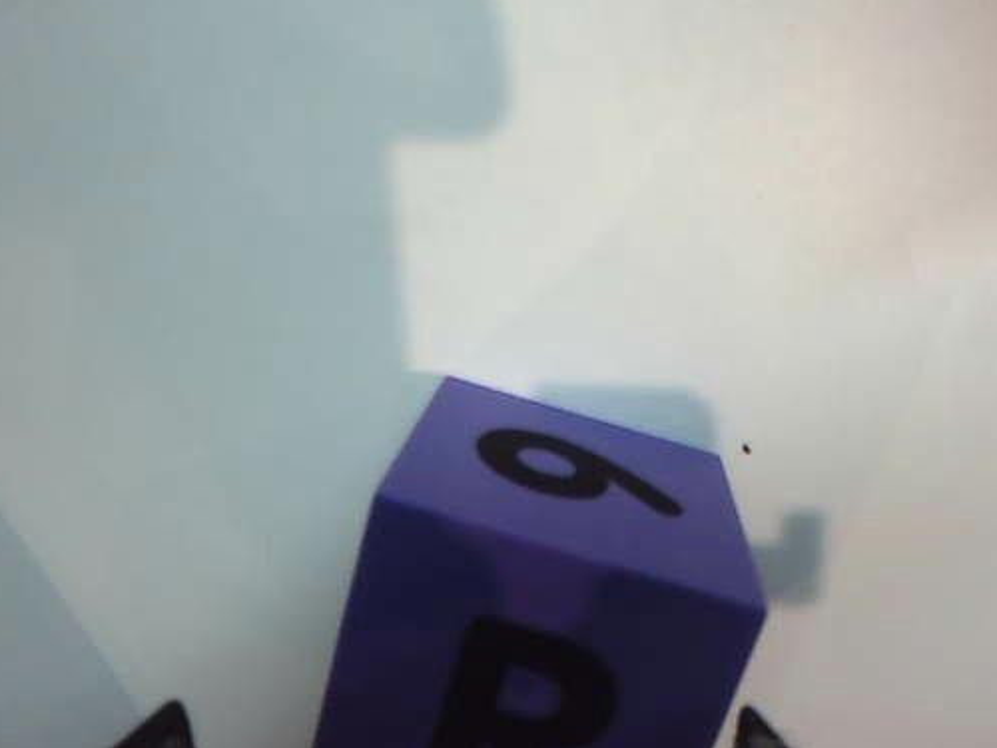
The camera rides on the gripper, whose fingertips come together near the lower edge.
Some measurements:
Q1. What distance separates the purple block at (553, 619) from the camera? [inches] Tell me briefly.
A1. Estimated at 4.5 in.

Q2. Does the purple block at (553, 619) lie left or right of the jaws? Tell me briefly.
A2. Right, I think.

